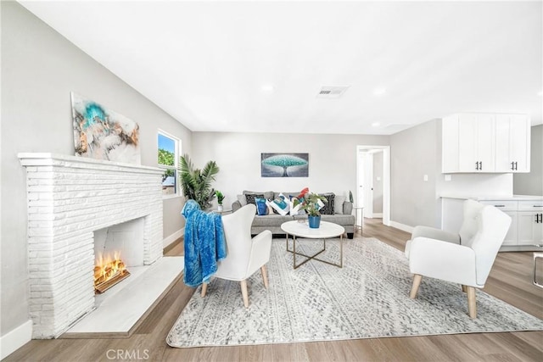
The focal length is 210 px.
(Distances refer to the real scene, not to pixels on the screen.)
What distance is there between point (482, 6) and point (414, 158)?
12.1 ft

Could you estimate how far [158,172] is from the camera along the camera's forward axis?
3000mm

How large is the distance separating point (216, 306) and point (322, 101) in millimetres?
2952

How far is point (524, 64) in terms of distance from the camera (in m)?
2.13

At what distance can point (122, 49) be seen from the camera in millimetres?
1936

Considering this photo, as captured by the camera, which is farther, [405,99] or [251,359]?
[405,99]

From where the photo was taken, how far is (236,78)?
2430 millimetres

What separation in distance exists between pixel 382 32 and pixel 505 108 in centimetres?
353

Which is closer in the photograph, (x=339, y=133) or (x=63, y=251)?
(x=63, y=251)

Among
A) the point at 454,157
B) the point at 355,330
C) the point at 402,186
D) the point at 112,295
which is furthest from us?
the point at 402,186

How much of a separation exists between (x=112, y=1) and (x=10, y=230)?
5.51 ft

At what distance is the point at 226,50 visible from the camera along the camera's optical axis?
1912 millimetres

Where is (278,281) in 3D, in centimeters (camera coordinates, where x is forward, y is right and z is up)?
(240, 8, -114)

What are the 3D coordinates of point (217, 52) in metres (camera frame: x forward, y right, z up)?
(1.95, -0.50, 1.19)

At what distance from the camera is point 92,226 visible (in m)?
1.86

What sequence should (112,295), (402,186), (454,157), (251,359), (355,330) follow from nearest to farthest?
(251,359) → (355,330) → (112,295) → (454,157) → (402,186)

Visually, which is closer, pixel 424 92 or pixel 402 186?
pixel 424 92

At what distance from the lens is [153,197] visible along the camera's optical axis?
292 cm

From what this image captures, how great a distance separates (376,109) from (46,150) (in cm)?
412

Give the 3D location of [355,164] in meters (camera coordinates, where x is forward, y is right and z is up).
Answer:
(5.39, 2.15, 0.41)

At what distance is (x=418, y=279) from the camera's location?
77.7 inches

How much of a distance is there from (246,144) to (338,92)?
2.81m

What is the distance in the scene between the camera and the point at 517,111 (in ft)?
12.0
